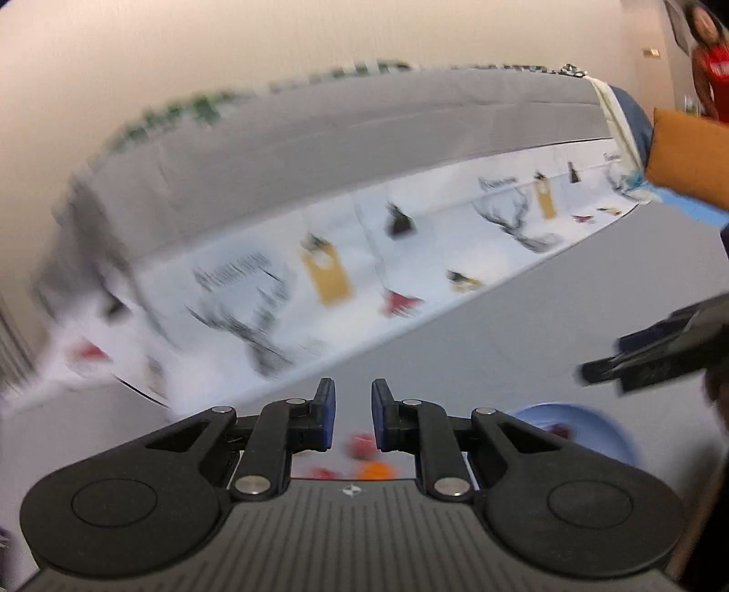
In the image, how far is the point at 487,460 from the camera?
0.08 m

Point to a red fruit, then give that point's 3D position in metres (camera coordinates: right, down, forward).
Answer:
(362, 445), at (0.007, 0.161, 0.361)

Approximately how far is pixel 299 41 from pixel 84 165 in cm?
58.5

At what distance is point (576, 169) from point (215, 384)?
106.7cm

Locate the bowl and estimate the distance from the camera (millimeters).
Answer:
[592,426], 297 millimeters

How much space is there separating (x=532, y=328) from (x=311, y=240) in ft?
1.34

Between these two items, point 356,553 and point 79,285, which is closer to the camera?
point 356,553

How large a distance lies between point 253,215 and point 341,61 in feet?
1.59

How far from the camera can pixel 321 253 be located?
61.2cm

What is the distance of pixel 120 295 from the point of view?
1.657ft

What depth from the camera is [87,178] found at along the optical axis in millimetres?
461

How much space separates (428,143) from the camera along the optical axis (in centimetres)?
64.4

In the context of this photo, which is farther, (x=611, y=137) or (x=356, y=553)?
(x=611, y=137)

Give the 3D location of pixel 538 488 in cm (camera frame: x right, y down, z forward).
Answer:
(3.7, 3.8, 5.4)

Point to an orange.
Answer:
(376, 469)

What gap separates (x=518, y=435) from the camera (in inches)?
3.19

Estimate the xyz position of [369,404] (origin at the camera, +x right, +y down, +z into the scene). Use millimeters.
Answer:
(17, 133, 437)

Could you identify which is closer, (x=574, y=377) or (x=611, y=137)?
(x=574, y=377)

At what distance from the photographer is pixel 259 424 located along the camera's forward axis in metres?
0.09

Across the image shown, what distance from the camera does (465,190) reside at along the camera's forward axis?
0.69 meters
